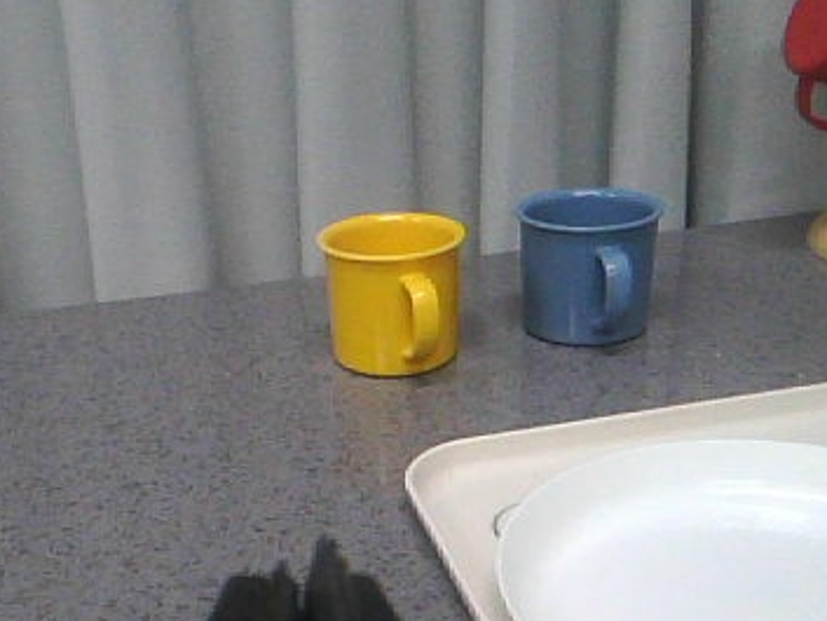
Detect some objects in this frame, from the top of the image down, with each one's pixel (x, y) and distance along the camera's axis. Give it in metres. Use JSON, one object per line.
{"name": "blue mug", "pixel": [586, 256], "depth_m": 0.605}
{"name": "yellow mug", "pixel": [392, 277], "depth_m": 0.579}

